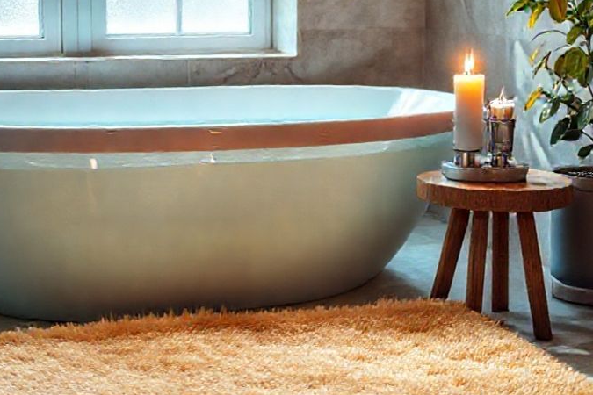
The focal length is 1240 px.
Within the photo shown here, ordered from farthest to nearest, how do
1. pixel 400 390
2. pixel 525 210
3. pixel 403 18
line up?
pixel 403 18, pixel 525 210, pixel 400 390

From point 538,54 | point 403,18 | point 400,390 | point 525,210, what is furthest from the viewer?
point 403,18

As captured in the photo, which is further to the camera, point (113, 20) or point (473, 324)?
point (113, 20)

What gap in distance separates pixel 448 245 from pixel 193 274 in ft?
2.19

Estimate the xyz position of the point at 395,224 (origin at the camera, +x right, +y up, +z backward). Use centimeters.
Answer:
(27, -7, -340)

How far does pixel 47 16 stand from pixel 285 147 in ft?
5.61

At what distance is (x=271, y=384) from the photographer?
8.33 ft

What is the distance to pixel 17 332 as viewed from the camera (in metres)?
2.91

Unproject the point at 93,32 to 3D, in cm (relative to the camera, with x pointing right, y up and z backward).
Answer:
(-73, 60, -445)

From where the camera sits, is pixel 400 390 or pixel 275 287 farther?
pixel 275 287

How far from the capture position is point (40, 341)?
9.33 feet

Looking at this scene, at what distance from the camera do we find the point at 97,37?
4461 millimetres

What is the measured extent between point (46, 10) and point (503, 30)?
1597mm

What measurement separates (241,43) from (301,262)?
167 centimetres

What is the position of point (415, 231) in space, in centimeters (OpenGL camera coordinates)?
(42, -12, -440)

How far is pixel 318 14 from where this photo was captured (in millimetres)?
4569

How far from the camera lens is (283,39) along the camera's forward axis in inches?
184

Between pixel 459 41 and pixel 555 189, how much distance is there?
5.01ft

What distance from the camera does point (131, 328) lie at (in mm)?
2919

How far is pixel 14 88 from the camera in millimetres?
4207

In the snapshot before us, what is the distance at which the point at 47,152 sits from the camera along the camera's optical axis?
2.83 m

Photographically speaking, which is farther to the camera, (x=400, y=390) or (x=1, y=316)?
(x=1, y=316)

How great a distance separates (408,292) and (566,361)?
2.23 ft
